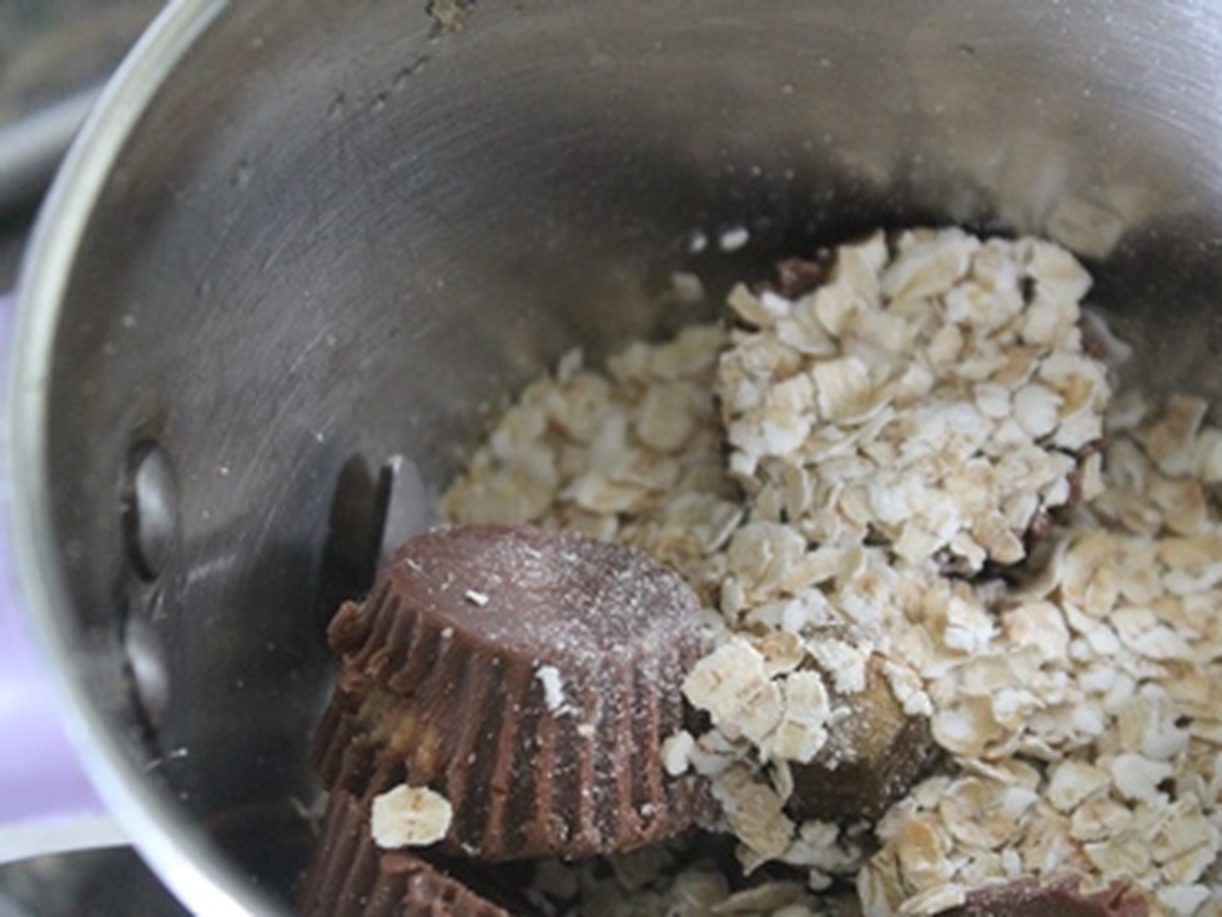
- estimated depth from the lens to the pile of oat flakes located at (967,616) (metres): 0.37
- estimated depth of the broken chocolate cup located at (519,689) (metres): 0.34
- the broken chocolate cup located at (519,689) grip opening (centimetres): 4
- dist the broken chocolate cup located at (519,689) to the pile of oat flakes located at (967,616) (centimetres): 6
